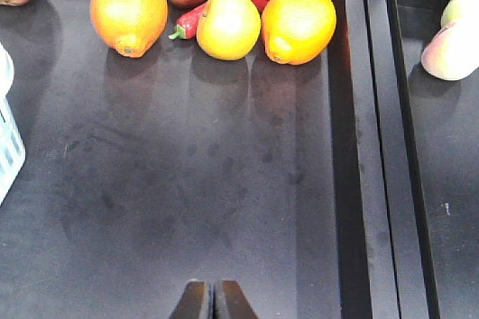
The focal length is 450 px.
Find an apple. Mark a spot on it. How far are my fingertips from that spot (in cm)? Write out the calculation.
Where the fingertips would meet: at (215, 311), depth ≈ 12.0 cm
Apple: at (457, 50), depth ≈ 56.8 cm
Forward = object depth − fingertip depth = 56.8 − 12.0 = 44.8 cm
Right of the fingertips ≈ 30.6 cm
Down from the fingertips ≈ -22.0 cm
Distance = √(forward² + right² + down²) = √(44.8² + 30.6² + (-22.0)²) = 58.5 cm
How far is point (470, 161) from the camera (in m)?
0.553
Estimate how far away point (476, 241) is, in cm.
49.8
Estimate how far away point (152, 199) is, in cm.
49.2
